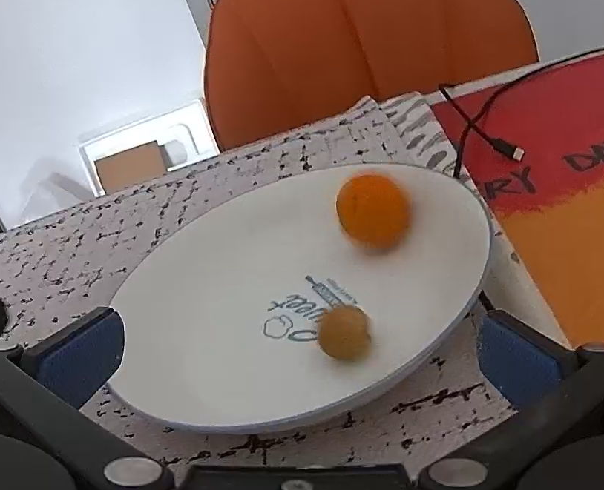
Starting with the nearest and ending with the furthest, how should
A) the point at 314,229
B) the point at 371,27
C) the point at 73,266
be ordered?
the point at 314,229 < the point at 73,266 < the point at 371,27

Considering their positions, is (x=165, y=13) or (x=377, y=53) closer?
(x=377, y=53)

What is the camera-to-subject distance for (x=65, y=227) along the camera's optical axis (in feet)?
1.75

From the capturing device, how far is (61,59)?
1.61 meters

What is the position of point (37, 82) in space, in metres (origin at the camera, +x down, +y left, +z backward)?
(-0.521, 0.883, -1.638)

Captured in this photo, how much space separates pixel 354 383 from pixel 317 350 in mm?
34

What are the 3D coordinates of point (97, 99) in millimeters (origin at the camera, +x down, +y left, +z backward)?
(-463, 669, -1681)

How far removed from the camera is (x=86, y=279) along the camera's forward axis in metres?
0.41

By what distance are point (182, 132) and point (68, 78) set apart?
0.42m

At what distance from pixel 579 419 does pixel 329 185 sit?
28.0cm

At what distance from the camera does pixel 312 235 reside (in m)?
0.34

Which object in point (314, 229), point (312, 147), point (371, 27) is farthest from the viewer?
point (371, 27)

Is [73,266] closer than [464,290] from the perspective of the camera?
No

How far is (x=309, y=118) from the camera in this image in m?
0.74

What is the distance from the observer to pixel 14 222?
1880 millimetres

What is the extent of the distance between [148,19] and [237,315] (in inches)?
59.73

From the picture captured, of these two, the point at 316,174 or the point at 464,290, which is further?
the point at 316,174

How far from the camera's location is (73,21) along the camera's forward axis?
5.080 ft

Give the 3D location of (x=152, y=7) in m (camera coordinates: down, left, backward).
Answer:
(-0.719, 0.462, -1.546)

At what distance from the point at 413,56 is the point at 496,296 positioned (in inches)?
23.30

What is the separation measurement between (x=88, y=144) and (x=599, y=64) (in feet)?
5.36

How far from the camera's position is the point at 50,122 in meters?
1.71

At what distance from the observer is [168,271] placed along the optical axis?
32.4cm
